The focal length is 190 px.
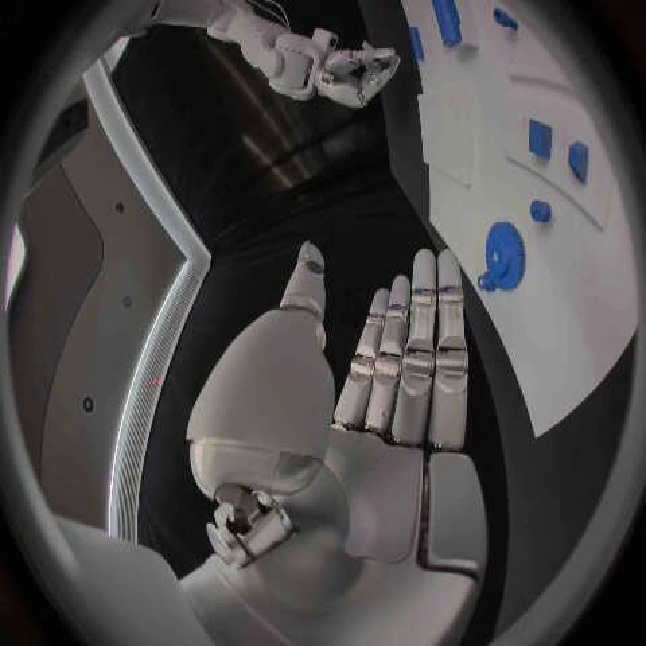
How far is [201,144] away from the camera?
0.89 meters

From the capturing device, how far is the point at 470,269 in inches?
8.31

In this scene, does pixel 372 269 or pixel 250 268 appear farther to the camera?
pixel 250 268

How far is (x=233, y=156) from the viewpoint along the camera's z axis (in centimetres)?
99.0

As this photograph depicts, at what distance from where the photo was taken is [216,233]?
57.17 inches

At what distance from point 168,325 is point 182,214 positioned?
2.713ft

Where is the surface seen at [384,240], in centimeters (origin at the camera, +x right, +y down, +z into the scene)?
(31.5, -35.6, 89.0)

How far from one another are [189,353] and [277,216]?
107.0 centimetres

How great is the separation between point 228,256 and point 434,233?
1.62 m

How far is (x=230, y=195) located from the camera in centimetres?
120.3

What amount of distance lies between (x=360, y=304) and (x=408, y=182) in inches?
17.28

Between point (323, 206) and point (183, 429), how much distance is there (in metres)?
1.49

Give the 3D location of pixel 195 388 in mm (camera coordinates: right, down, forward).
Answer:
(-752, 300, 878)

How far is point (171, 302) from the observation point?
3.845ft

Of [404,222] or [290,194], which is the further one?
[290,194]

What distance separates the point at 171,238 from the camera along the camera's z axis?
116.6 centimetres

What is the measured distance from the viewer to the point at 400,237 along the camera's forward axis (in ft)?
2.83

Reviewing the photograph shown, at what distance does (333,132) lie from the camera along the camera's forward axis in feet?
2.88

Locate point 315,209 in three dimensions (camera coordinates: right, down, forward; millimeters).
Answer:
(-68, -694, 1263)

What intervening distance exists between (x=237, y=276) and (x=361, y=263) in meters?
0.90

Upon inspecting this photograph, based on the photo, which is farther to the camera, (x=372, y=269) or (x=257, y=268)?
(x=257, y=268)
